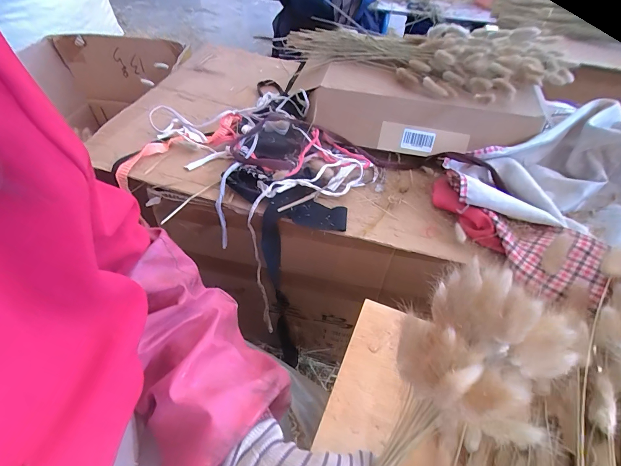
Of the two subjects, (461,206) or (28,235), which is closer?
(28,235)

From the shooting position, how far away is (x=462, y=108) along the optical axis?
476 mm

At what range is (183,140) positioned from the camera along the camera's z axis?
53.8 centimetres

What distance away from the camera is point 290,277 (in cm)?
57.4

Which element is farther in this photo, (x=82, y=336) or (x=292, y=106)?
(x=292, y=106)

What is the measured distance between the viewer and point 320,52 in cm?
59.6

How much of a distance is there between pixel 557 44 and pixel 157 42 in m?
0.90

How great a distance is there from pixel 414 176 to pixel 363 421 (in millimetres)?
358

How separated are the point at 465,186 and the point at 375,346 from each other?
0.739 feet

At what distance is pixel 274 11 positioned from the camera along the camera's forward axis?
222.1 cm

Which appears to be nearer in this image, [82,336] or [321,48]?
[82,336]

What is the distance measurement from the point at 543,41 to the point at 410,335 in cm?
51.9

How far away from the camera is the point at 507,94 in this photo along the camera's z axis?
1.576 feet

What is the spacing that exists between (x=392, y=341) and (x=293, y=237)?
20.8 cm

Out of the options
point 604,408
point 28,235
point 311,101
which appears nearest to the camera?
point 28,235

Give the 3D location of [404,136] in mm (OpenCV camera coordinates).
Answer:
(150, -154, 518)

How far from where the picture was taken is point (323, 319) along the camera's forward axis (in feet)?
2.16

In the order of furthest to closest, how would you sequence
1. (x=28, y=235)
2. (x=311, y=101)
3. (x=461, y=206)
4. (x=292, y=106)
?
(x=292, y=106) > (x=311, y=101) > (x=461, y=206) > (x=28, y=235)

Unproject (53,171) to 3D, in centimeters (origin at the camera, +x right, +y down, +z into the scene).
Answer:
(-11.9, -2.9, 15.0)

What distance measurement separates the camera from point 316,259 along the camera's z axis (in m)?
0.52

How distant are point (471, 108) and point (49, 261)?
1.702 ft

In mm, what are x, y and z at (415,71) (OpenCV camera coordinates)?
(166, -255, 514)

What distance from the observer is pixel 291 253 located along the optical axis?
52.3 centimetres
